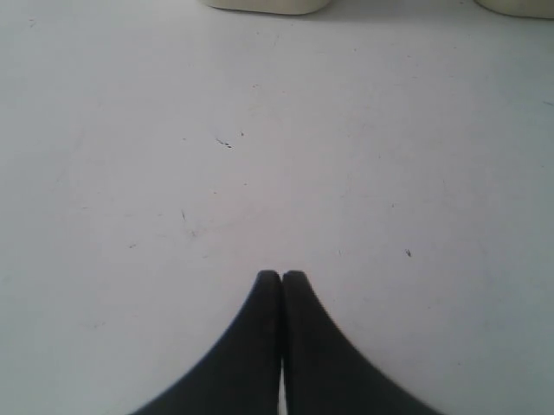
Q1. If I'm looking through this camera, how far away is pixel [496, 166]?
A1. 306 mm

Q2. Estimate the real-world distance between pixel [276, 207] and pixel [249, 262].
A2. 45 mm

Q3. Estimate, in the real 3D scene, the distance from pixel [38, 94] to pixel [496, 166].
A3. 358 mm

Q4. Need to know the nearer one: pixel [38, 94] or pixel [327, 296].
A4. pixel [327, 296]

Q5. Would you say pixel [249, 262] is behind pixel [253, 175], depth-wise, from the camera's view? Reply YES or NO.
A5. NO

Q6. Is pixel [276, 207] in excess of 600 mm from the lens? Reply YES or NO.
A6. NO

